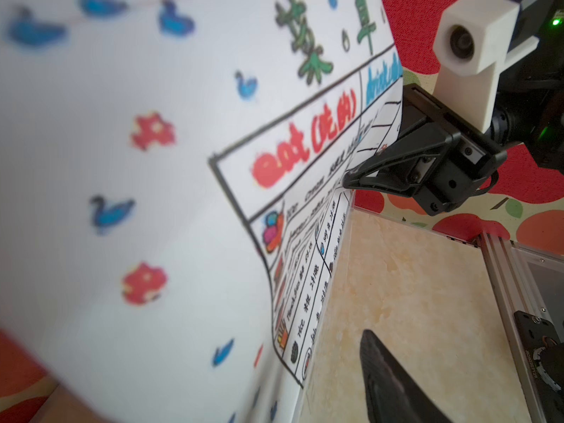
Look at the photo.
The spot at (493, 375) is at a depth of 414 millimeters.
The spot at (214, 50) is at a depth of 45 millimeters.
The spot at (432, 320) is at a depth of 470 millimeters.
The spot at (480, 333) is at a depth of 461 millimeters.
